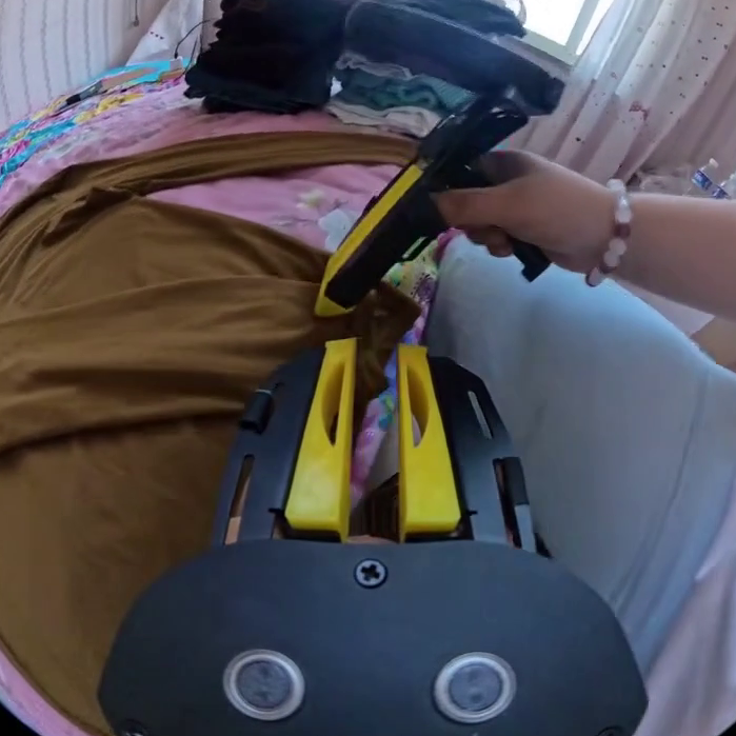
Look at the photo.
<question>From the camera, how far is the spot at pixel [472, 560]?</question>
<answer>5.0 centimetres</answer>
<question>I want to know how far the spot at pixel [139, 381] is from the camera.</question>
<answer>17.3 centimetres</answer>
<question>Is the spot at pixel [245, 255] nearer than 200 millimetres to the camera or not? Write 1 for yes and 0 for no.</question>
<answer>0</answer>
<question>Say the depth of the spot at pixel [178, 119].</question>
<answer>40.6 centimetres</answer>
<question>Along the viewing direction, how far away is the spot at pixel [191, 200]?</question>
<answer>27.1 centimetres</answer>
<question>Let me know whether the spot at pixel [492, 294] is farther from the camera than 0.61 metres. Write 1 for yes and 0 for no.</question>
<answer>0</answer>
